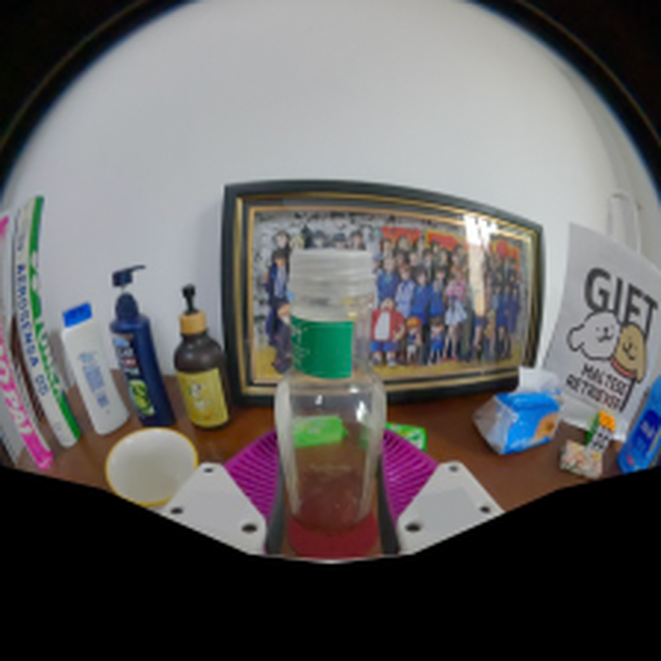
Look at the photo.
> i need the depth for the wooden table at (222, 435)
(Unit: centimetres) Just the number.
32.0
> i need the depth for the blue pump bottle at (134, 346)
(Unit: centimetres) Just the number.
25.6
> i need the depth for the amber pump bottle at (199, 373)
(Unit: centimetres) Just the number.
28.6
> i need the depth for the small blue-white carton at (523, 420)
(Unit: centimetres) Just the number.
26.6
